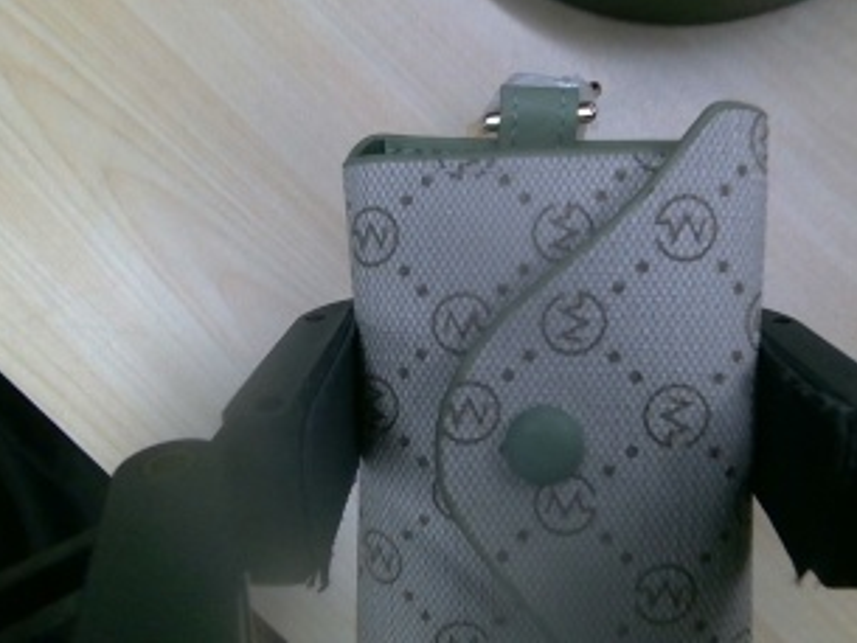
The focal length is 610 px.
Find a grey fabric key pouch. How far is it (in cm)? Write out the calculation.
Pixel: (557, 254)
Edge pixels: (366, 363), (754, 363)
Size in pixels = 754 - 366 = 388 px
True size ≈ 5.2 cm
Distance = focal length · true size / size in pixels = 610 · 5.2 / 388 = 8.2 cm
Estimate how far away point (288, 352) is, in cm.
8.0
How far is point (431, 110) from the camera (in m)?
0.156
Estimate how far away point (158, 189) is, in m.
0.167
